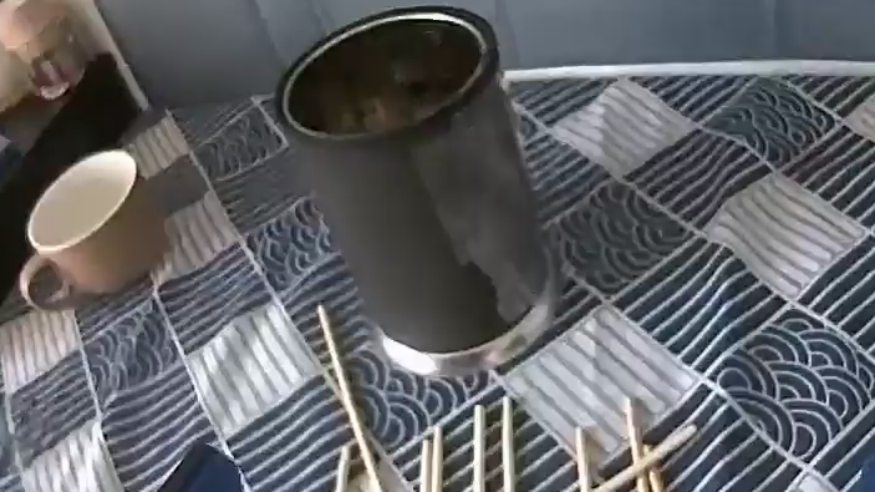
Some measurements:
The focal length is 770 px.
If the beige mug stays put, which way does the dark holder at (401,187) go to reach it, right or left? -> left
Is the dark holder at (401,187) too wide to fit between gripper fingers that open to 20 cm? Write 1 for yes and 0 for no. -> 0
